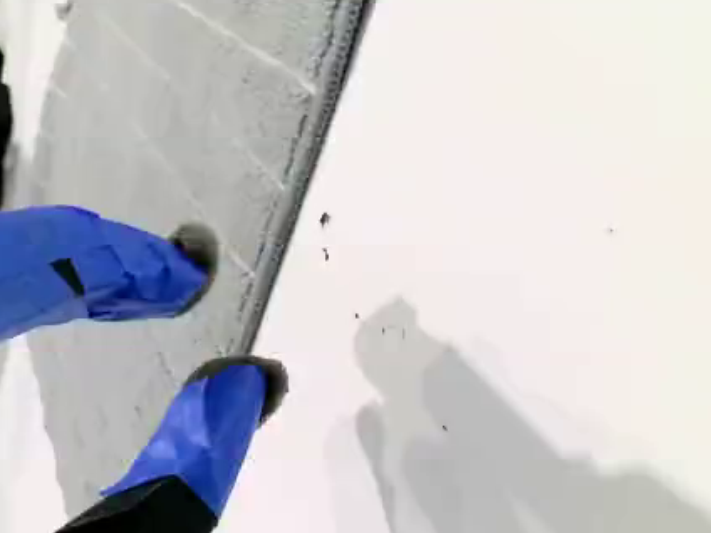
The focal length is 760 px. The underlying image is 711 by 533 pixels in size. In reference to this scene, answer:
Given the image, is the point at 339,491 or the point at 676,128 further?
the point at 339,491

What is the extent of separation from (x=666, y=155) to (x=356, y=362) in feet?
0.244

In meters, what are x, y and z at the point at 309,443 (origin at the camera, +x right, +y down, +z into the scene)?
(-0.010, 0.040, 0.167)

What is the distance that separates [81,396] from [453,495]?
22.1 cm

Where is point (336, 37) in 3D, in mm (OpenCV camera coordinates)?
(-4, -50, 170)

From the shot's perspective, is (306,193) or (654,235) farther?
(306,193)

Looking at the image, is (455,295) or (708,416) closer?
(708,416)

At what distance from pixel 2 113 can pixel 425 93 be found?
0.478 meters

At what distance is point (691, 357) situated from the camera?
0.321 ft

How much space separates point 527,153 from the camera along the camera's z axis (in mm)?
124

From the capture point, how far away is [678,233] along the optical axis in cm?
10.1

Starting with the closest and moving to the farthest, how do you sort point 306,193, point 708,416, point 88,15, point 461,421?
point 708,416 < point 461,421 < point 306,193 < point 88,15

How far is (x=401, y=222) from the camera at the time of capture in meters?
0.148

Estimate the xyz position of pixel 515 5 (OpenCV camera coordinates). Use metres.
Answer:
(0.026, -0.043, 0.129)

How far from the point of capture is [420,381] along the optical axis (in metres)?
0.139

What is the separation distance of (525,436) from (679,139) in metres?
0.048

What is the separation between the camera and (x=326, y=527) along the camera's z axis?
0.158 metres

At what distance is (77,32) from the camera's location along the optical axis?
38.4 centimetres

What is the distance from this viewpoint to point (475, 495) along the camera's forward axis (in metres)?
0.125

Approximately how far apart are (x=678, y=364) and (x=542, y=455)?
2.6 cm

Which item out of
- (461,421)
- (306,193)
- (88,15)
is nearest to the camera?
(461,421)

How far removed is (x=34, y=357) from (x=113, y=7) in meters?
0.179

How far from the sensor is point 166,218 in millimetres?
248
